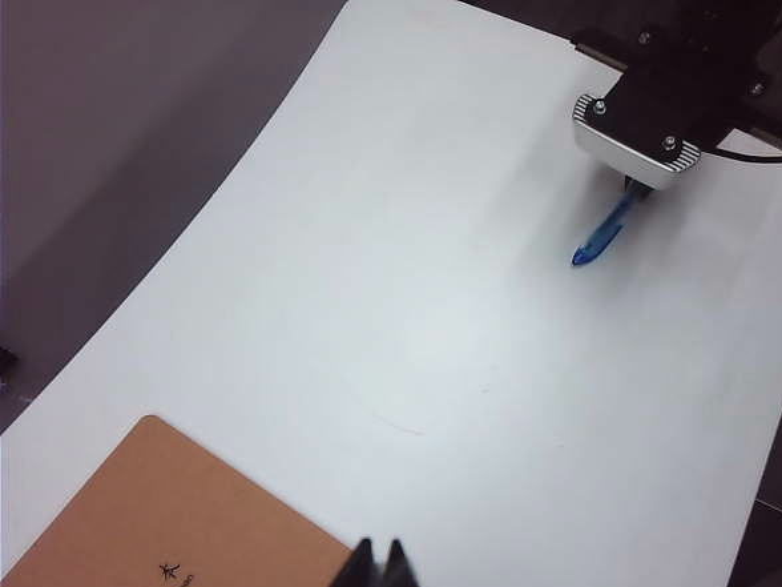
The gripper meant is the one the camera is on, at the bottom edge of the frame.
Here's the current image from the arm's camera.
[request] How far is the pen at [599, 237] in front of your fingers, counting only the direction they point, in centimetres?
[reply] Approx. 35.0 centimetres.
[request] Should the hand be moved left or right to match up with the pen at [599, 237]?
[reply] Right.
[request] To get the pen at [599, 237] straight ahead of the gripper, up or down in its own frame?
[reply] Down.
